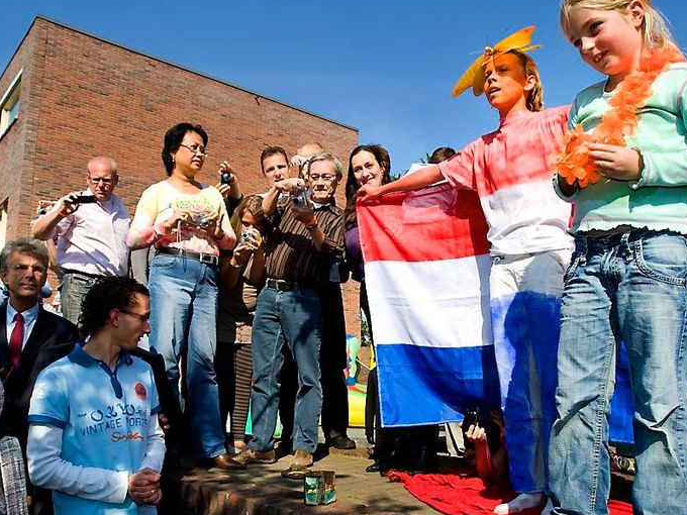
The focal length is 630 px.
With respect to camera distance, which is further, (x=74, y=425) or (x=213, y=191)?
(x=213, y=191)

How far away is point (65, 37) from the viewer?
61.6ft

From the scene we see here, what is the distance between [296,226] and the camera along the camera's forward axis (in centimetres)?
439

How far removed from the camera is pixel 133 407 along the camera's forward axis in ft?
10.7

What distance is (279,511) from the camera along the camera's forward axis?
3.17 metres

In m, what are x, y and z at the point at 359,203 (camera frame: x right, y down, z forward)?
(0.10, -0.34, 4.00)

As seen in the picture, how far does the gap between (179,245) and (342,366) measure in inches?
59.1

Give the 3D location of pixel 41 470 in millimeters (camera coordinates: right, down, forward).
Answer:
(-1385, 976, 2887)

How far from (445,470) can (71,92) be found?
719 inches

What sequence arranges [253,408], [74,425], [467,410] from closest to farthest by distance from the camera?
[74,425], [467,410], [253,408]

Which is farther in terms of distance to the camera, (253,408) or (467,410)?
(253,408)

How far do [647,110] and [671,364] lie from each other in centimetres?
92

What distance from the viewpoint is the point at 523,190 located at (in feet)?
9.67

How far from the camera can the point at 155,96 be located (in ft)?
68.9

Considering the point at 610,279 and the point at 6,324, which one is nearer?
the point at 610,279

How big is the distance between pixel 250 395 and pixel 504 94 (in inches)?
132

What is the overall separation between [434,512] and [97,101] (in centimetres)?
1908

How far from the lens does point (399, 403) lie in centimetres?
367

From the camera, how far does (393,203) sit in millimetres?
4007

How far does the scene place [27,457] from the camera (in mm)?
2967

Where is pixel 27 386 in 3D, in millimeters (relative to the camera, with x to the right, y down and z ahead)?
(-1755, 716, 3501)

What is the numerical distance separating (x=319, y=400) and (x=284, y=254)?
101cm

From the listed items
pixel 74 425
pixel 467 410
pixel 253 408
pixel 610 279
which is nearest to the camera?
pixel 610 279
